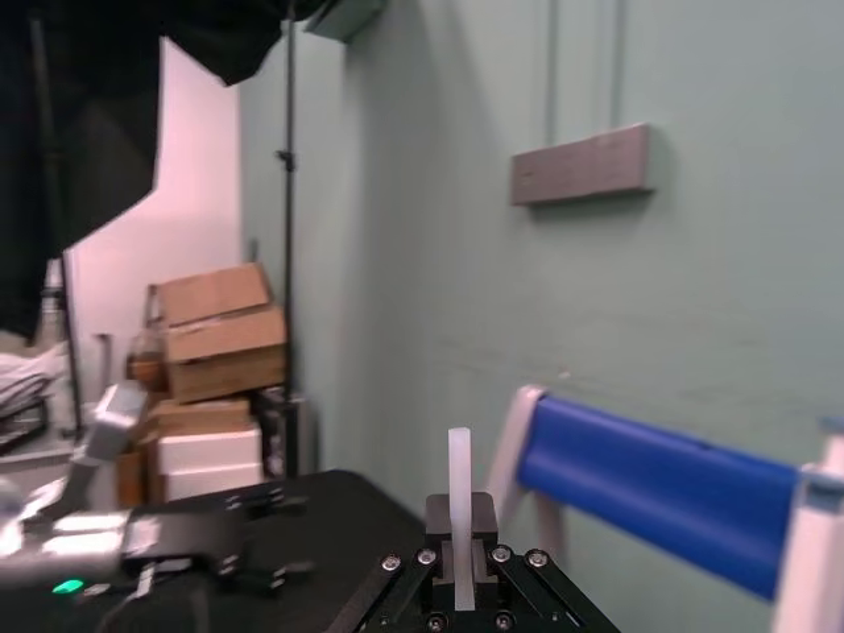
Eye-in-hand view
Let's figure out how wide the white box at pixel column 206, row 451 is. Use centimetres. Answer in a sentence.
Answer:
I'd put it at 10.7cm.
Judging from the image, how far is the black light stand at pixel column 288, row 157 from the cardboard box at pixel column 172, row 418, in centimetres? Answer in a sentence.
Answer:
I get 101.0cm.
